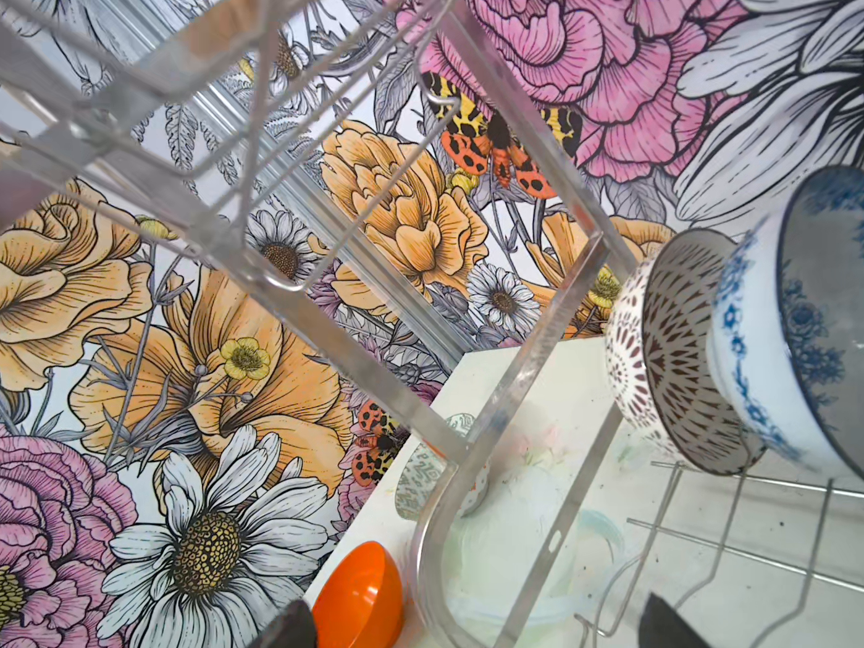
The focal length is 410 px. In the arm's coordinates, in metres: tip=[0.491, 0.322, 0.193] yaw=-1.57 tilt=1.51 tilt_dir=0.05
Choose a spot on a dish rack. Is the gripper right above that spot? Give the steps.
Dish rack: pixel (519, 377)
Going straight down, the gripper lands: below the picture
Error right in the picture ~ 0.007 m
Error up in the picture ~ 0.133 m
Picture right, in the arm's axes = (cos(yaw), sin(yaw)) = (cos(-1.57), sin(-1.57)) = (0.001, -1.000)
Picture up, in the arm's axes = (-sin(yaw), cos(yaw)) = (1.000, 0.001)
Move = error right * picture right + error up * picture up = 0.007 * (0.001, -1.000) + 0.133 * (1.000, 0.001) = (0.133, -0.007) m
Target = tip + move = (0.491, 0.322) + (0.133, -0.007) = (0.624, 0.315) m
Distance to move = sqrt(0.133**2 + (-0.007)**2) = 0.133 m
Lined up (within 0.02 m)? 0.133 >= 0.02, so no
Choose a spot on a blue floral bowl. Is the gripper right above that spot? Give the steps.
Blue floral bowl: pixel (843, 332)
Going straight down, the gripper lands: below the picture
Error right in the picture ~ 0.140 m
Error up in the picture ~ 0.125 m
Picture right, in the arm's axes = (cos(yaw), sin(yaw)) = (cos(-1.57), sin(-1.57)) = (0.001, -1.000)
Picture up, in the arm's axes = (-sin(yaw), cos(yaw)) = (1.000, 0.001)
Move = error right * picture right + error up * picture up = 0.140 * (0.001, -1.000) + 0.125 * (1.000, 0.001) = (0.125, -0.140) m
Target = tip + move = (0.491, 0.322) + (0.125, -0.140) = (0.616, 0.182) m
Distance to move = sqrt(0.125**2 + (-0.140)**2) = 0.188 m
Lined up (within 0.02 m)? 0.188 >= 0.02, so no
